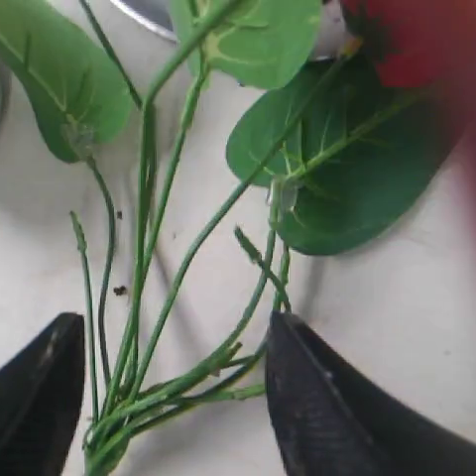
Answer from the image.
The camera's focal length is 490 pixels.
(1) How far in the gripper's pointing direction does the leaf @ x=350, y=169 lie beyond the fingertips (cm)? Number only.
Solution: 9.2
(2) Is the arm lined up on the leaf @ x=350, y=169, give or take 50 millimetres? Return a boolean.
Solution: false
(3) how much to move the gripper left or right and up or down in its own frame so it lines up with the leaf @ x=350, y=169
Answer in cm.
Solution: 7.1 to the right, then 2.1 up
